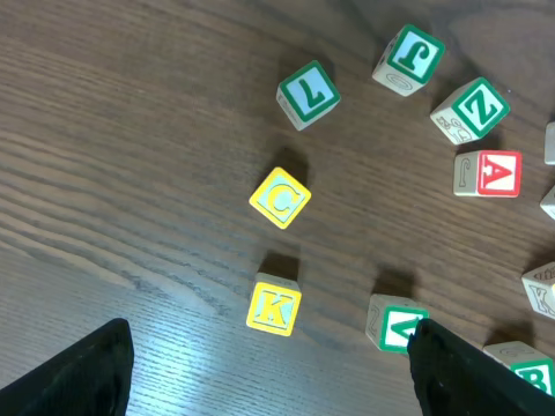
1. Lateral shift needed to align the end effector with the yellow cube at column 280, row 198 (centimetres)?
Roughly 0.8cm to the right.
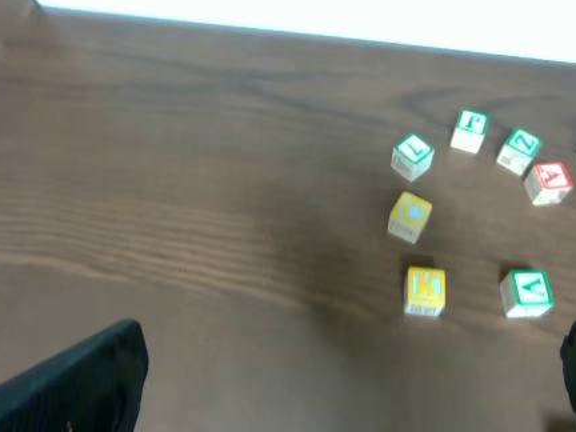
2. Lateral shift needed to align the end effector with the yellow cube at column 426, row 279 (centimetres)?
Roughly 6.1cm to the right.
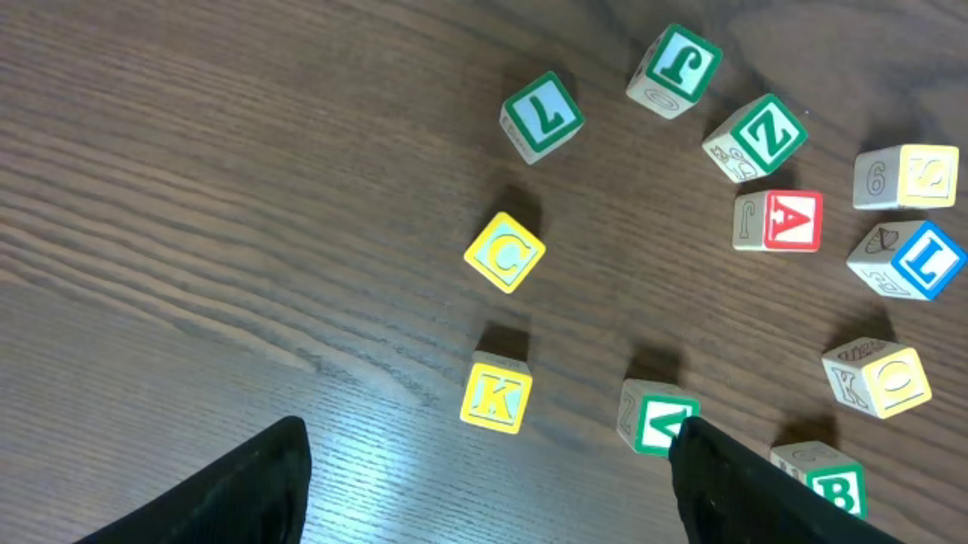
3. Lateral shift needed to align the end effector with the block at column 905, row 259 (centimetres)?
Roughly 21.1cm to the right.
